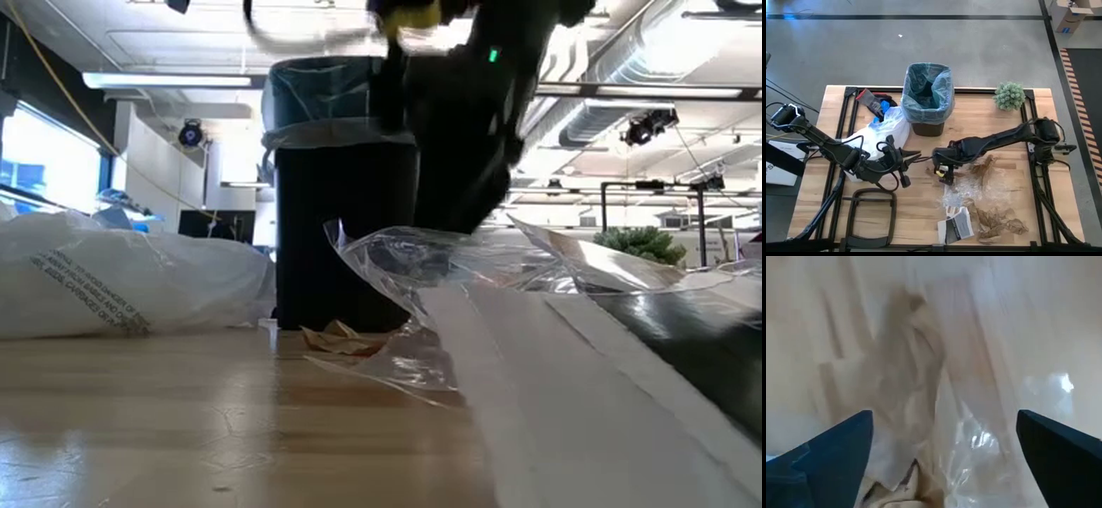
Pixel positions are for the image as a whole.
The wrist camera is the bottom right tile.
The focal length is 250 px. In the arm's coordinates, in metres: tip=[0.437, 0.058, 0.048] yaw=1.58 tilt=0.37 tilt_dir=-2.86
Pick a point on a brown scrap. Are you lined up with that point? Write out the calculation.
Brown scrap: pixel (908, 372)
Where the gripper would land: (948, 407)
Error right in the picture: about -0.027 m
Error up in the picture: about 0.023 m
Picture right, in the arm's axes = (cos(yaw), sin(yaw)) = (cos(1.58), sin(1.58)) = (-0.009, 1.000)
Picture up, in the arm's axes = (-sin(yaw), cos(yaw)) = (-1.000, -0.009)
Move = error right * picture right + error up * picture up = -0.027 * (-0.009, 1.000) + 0.023 * (-1.000, -0.009) = (-0.023, -0.027) m
New position = tip + move = (0.437, 0.058) + (-0.023, -0.027) = (0.414, 0.031) m
Length of the move = sqrt((-0.023)^2 + (-0.027)^2) = 0.035 m
Lined up (within 0.02 m)? 0.035 >= 0.02, so no
